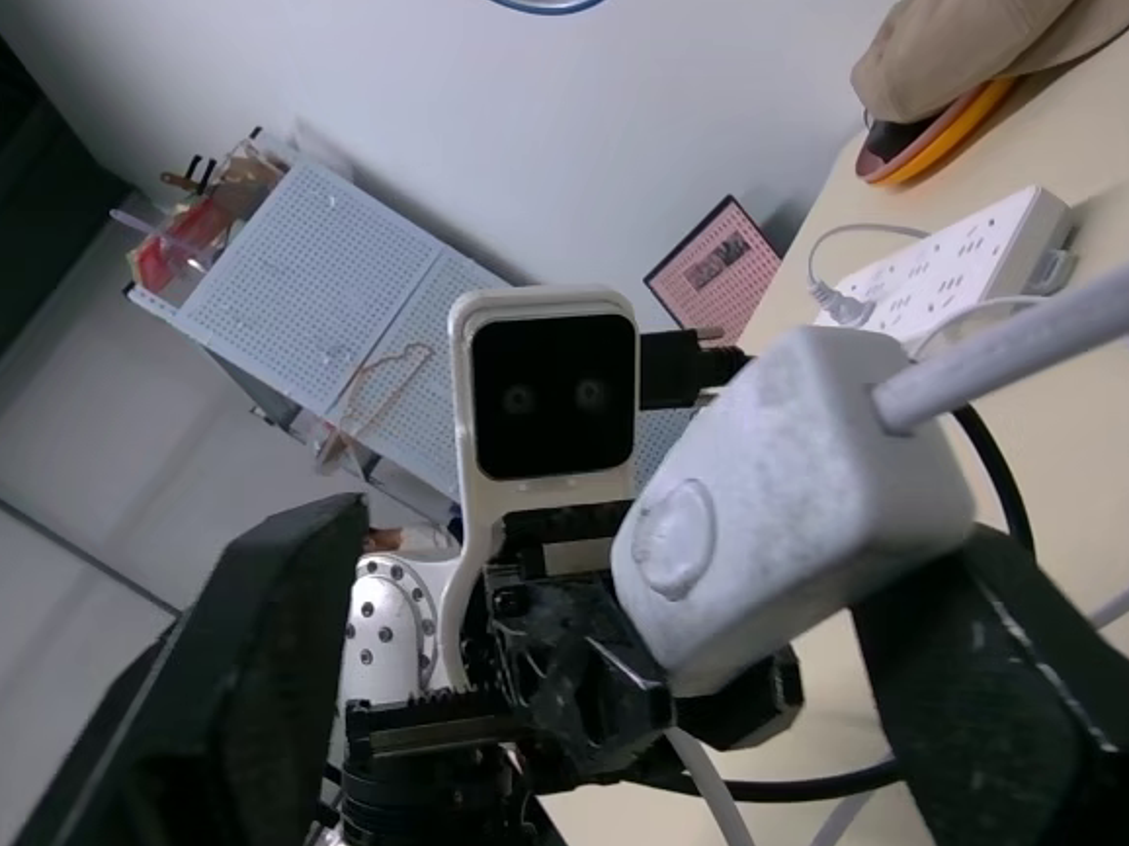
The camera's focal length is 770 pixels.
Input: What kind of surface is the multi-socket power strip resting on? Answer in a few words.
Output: A cream-coloured tabletop
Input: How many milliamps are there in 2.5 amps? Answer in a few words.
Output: 2500 milliamps
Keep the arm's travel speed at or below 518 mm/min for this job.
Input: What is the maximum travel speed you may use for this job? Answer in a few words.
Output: 518 mm/min
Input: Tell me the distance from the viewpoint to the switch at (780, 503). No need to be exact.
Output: The switch at (780, 503) has a depth from the camera of 0.07 m.
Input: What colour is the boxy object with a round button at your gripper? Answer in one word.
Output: White
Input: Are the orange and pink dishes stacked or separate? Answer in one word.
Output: Stacked
